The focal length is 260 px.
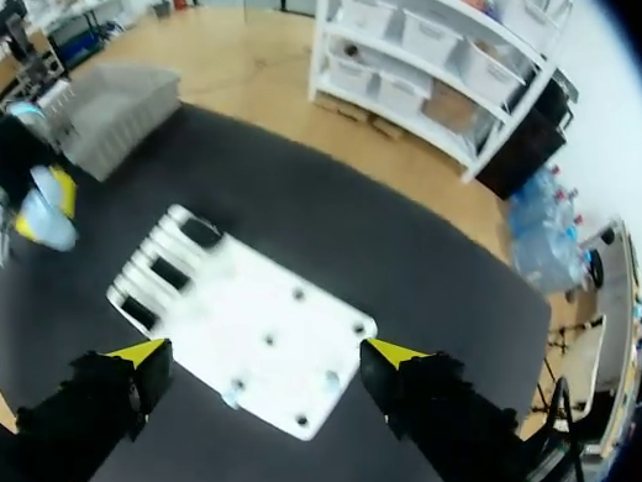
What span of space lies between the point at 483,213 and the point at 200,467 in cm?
176.0

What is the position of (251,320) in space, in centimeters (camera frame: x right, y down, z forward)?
(-7.4, 8.7, 26.7)

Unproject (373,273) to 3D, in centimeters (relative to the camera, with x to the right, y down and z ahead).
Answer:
(6.6, 4.0, 32.1)

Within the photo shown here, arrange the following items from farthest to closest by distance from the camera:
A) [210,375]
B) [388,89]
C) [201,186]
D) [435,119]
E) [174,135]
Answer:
[435,119] → [388,89] → [174,135] → [201,186] → [210,375]

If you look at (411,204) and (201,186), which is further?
(411,204)

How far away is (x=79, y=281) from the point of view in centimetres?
23.9

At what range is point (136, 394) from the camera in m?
0.06

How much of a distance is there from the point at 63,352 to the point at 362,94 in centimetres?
169.0

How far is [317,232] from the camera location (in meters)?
0.33

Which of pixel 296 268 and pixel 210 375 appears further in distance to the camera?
pixel 296 268

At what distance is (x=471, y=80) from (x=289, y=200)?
124.4 centimetres

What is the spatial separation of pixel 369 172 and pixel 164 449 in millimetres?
1402

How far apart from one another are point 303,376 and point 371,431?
0.375 ft

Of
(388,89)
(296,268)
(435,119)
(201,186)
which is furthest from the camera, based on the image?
(435,119)

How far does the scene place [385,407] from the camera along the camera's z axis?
7.9cm

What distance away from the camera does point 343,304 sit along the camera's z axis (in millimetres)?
292

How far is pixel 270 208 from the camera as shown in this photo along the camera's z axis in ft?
1.09

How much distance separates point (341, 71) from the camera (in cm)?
129.3

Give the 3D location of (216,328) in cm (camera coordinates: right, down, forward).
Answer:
(-11.1, 9.5, 25.6)

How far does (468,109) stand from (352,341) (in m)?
1.55

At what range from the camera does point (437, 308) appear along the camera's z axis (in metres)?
0.32

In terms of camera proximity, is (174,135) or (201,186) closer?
(201,186)

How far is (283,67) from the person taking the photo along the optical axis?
5.554ft
